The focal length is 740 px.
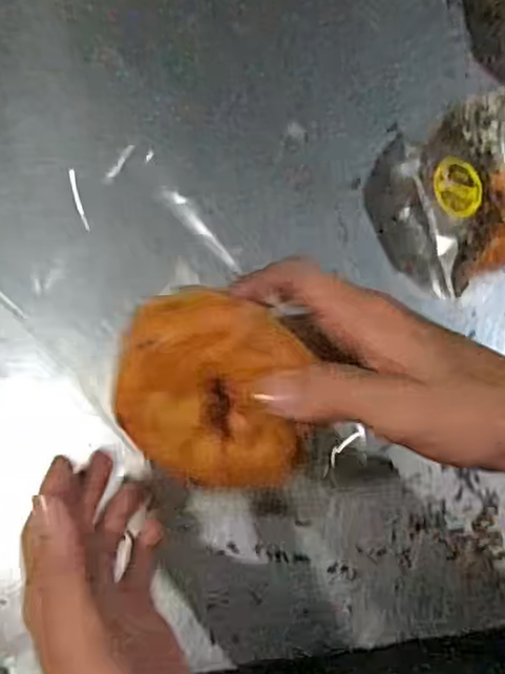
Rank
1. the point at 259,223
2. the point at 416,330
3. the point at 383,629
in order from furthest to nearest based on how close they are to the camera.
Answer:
the point at 259,223, the point at 383,629, the point at 416,330

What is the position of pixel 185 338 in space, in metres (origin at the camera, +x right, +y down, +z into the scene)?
(-0.027, 0.001, 0.300)

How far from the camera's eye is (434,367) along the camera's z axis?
0.291 meters

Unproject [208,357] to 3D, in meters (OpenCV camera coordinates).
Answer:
(-0.018, 0.009, 0.304)

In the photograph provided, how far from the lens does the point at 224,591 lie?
1.403 ft

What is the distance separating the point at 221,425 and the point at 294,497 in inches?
5.40

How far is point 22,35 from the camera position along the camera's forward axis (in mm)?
498

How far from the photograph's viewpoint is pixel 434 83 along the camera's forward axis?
483 mm

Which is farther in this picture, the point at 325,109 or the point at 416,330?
the point at 325,109

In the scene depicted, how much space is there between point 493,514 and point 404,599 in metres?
0.072

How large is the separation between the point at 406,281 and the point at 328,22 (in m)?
0.189

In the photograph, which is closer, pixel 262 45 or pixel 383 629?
pixel 383 629

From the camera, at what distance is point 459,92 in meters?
0.477

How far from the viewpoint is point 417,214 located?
46.3 centimetres

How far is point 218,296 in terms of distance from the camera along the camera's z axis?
0.303m

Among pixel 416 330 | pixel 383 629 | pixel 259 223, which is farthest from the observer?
pixel 259 223

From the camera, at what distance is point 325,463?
437mm

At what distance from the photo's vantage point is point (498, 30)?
0.493 metres

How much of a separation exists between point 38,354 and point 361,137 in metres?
0.249

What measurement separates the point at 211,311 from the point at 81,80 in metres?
0.263

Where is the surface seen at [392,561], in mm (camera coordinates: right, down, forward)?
(82, 131, 429)

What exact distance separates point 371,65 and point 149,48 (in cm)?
14.8

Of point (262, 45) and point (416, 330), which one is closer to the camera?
point (416, 330)
